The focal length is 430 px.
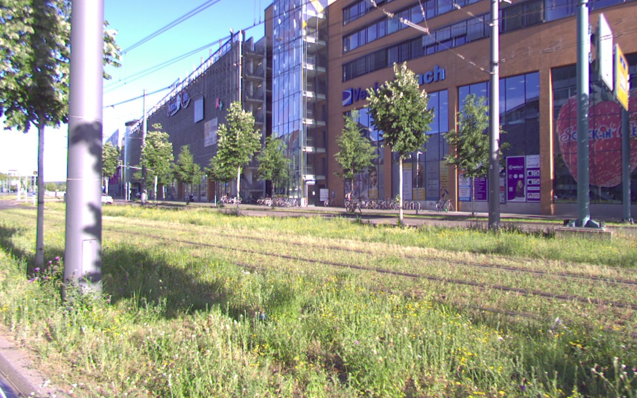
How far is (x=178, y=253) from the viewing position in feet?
40.0

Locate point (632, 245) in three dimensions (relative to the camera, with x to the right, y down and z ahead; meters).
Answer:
(7.93, 1.15, 10.48)

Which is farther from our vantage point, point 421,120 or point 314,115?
point 314,115

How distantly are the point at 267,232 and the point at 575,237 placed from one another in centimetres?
1092

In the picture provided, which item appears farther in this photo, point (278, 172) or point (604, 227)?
point (278, 172)

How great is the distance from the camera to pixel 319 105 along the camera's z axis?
5173 cm

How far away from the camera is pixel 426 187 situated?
38050 millimetres

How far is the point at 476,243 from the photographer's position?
1231 cm

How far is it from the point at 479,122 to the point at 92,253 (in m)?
22.5

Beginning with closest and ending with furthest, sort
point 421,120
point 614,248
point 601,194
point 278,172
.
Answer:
point 614,248 → point 421,120 → point 601,194 → point 278,172

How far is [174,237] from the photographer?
633 inches

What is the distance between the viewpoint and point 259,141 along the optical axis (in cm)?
2526

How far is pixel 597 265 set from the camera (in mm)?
8986

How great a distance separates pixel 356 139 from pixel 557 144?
14.7 meters

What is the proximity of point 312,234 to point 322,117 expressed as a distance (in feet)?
120

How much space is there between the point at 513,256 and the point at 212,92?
69.0 meters

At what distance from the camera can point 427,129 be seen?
16209 millimetres

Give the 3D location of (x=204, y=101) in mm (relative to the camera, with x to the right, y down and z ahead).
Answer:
(-19361, -16081, 72796)

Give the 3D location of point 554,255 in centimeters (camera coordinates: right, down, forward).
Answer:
(591, 137, 1047)

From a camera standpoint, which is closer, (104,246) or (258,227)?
(104,246)

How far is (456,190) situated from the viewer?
116 ft

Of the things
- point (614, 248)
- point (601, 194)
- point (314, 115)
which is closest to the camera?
point (614, 248)

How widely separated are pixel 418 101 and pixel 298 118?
3377 centimetres
